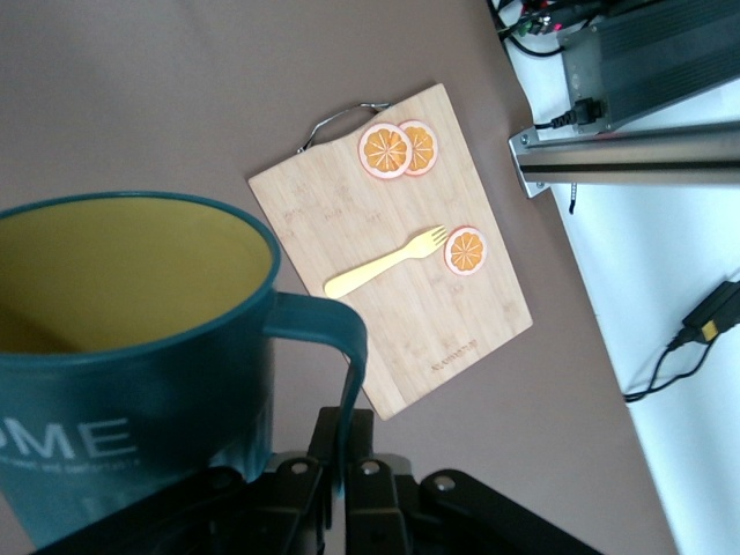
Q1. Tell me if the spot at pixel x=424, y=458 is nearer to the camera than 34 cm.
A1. no

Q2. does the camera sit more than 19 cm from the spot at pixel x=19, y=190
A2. yes

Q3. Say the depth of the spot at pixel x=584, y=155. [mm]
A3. 446

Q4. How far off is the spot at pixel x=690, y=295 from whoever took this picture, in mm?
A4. 720

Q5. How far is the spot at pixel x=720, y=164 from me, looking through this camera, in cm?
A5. 32.4

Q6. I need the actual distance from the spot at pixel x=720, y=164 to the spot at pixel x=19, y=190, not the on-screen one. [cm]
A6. 58.2

